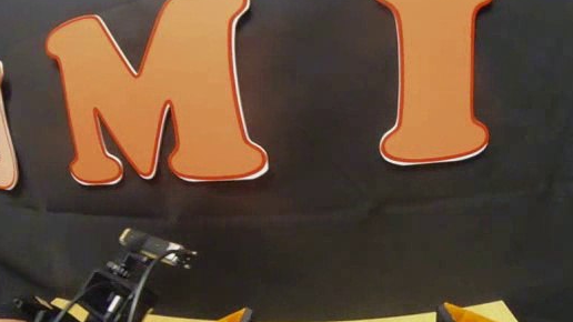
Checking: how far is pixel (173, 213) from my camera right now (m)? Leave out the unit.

0.54

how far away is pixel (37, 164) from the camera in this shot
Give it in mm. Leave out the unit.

553

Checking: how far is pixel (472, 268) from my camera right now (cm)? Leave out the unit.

54

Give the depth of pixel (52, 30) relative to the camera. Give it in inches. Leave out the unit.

18

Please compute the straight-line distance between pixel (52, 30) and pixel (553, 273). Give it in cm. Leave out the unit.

104

